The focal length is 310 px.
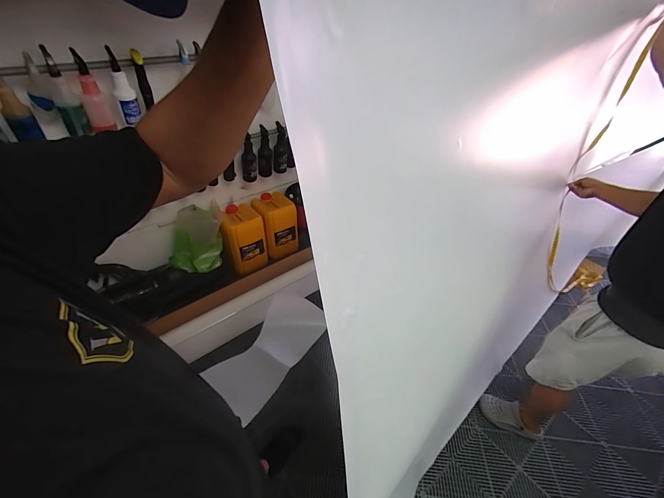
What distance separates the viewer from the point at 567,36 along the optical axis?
0.71m

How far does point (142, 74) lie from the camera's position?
125.0cm

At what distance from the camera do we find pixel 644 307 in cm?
85.5

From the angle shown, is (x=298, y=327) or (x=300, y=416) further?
(x=298, y=327)

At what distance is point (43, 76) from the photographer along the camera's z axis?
108.2cm

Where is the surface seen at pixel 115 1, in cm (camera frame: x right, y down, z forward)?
(-74.3, -84.7, 106.9)

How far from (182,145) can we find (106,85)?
1.25m

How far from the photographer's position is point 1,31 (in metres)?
1.00

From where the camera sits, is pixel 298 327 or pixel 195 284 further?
pixel 195 284

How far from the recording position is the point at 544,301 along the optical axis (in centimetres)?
182.7

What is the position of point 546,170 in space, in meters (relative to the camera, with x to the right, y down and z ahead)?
(0.863, -0.316, 1.259)

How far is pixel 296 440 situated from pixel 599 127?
1.75 m

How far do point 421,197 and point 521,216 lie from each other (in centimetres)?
83.6

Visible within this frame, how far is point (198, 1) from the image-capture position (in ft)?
4.16

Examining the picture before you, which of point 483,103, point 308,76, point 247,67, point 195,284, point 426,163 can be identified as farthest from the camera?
point 195,284

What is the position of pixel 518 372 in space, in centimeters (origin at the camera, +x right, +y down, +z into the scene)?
(97.2, 64.6, 162.7)

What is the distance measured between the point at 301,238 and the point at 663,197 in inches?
72.58

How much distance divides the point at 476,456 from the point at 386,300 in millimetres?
911

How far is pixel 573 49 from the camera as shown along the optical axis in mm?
804

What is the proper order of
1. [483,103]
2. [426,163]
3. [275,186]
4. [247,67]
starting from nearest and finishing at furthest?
[247,67] → [426,163] → [483,103] → [275,186]

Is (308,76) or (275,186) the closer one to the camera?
(308,76)

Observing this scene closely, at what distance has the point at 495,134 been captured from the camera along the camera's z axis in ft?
3.76

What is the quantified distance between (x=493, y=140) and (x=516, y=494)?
1.38 metres
